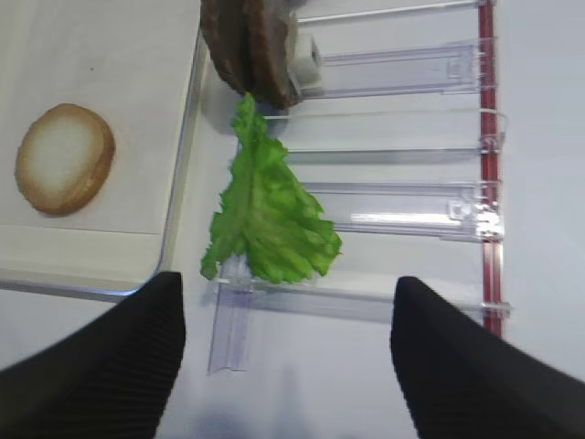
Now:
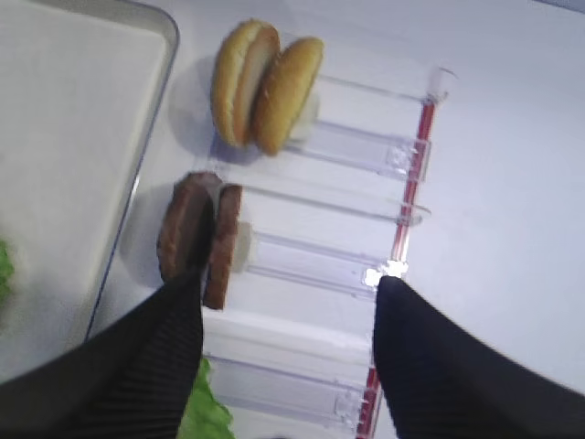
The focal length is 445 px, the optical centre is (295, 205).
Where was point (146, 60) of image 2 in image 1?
out of view
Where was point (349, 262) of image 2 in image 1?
[435, 58]
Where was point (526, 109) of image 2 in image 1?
out of view
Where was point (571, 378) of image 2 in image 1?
out of view
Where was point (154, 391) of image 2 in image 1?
on the gripper
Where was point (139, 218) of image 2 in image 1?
[215, 76]
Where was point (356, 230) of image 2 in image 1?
[436, 24]
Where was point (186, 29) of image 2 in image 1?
out of view
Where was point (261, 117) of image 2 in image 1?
out of view
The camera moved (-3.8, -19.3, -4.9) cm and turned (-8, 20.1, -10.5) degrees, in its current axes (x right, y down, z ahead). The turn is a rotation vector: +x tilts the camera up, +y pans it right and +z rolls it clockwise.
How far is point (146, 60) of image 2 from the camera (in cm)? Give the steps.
In image 1: out of view, so can't triangulate
Depth: about 38.7 cm
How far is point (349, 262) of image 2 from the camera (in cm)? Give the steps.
In image 1: (435, 58)
Lens distortion: small
With the camera's turn undone = (435, 58) rotated by (8, -20.1, 10.5) degrees = (308, 10)
Disparity in y = 10 - 262 = -252 px
Pixels from centre = 10 - 205 = -195 px
Depth = (focal length * move down - pixels from centre * move ahead) / disparity = (445 * (-19.3) - (-195) * (-4.9)) / (-252) = (-8588.5 - 955.5) / (-252) = -9544 / (-252) = 37.9 cm
